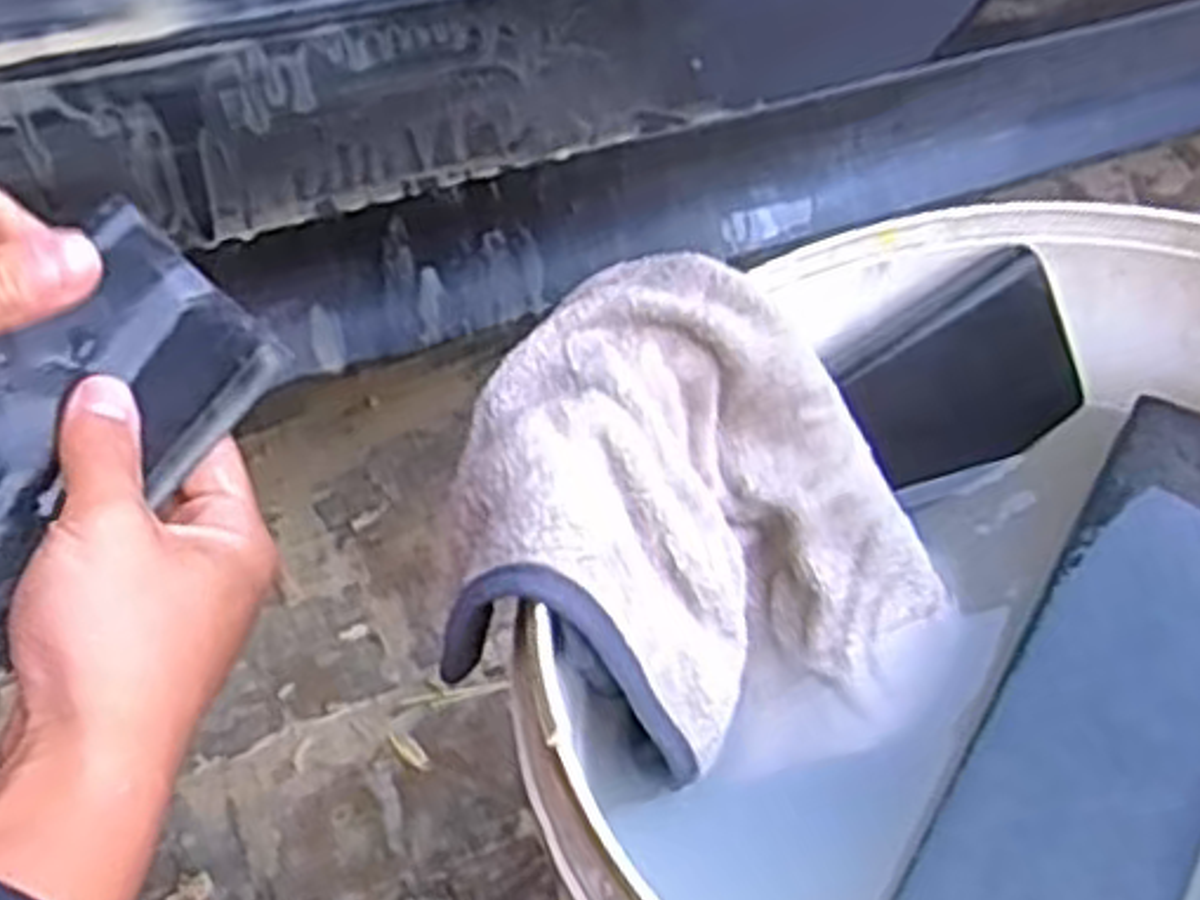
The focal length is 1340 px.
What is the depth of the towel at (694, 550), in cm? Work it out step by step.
Endpoints: (687, 252), (687, 784)
Real size ≈ 16.5 cm
Apparent size = 784 - 252 = 532 px
Distance from the camera = focal length × real size / apparent size = 1340 × 16.5 / 532 = 41.6 cm
